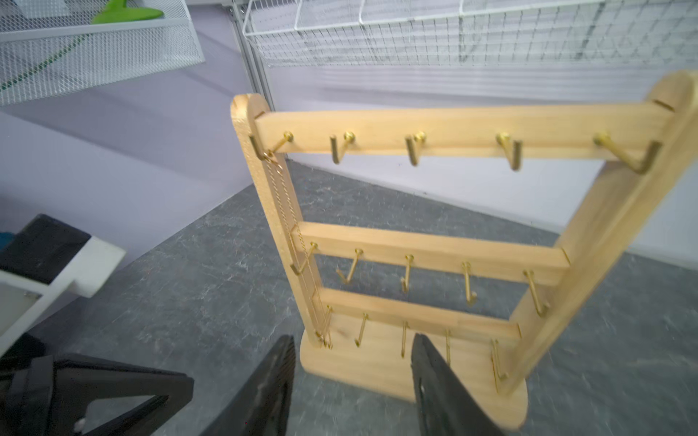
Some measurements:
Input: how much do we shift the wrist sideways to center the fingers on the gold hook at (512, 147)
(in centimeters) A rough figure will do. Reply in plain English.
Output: About 7 centimetres right.
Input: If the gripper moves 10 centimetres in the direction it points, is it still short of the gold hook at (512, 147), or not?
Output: nope
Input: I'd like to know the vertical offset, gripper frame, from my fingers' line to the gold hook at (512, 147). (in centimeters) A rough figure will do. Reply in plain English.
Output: Approximately 6 centimetres up.
